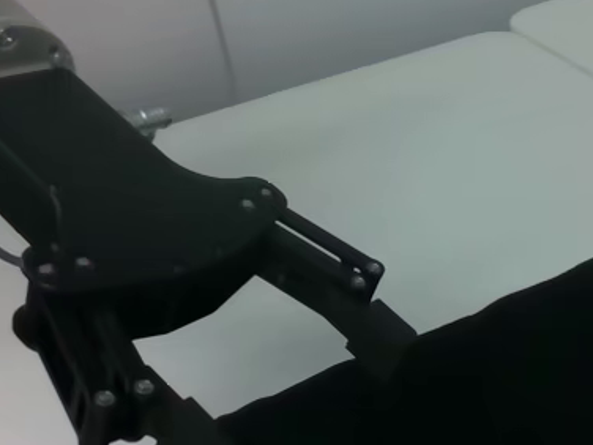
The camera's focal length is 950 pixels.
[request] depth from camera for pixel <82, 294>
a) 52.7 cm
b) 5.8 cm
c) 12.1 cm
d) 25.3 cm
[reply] d
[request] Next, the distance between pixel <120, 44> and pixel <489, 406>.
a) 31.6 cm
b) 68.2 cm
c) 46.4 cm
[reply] c
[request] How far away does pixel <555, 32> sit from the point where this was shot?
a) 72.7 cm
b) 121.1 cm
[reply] a
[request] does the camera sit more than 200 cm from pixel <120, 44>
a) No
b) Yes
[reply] a
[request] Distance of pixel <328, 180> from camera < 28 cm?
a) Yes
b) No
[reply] b
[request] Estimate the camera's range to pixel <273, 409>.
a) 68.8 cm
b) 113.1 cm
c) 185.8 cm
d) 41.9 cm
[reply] d
